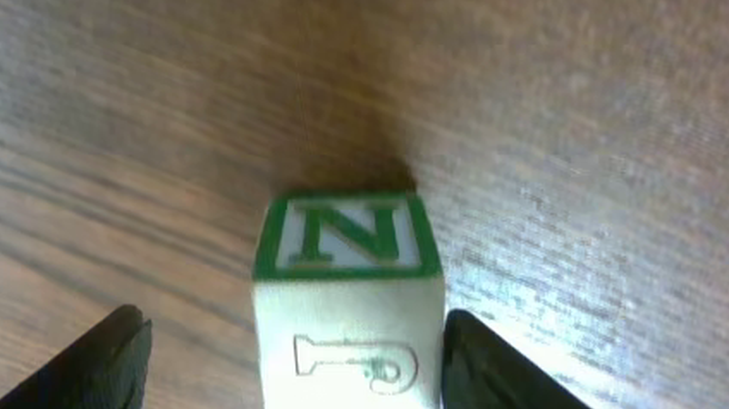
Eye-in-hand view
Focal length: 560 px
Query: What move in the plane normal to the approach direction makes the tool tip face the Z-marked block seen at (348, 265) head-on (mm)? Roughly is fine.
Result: right by 9 mm, then up by 14 mm
